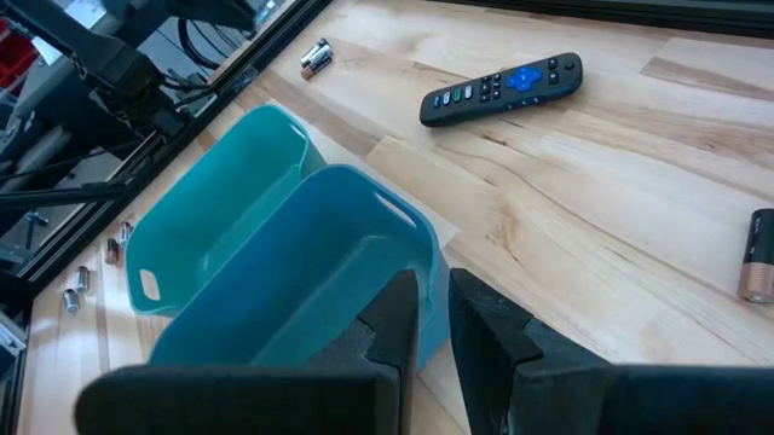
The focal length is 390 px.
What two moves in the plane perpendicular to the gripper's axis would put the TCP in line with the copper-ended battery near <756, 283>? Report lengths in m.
Right by 0.167 metres, down by 0.039 metres
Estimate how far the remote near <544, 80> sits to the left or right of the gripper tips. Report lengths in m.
Right by 0.111 metres
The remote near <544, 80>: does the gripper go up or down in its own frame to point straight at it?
Up
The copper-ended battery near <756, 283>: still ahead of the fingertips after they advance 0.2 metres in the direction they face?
No
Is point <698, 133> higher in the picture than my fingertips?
Yes
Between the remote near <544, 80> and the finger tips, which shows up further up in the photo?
The remote near <544, 80>
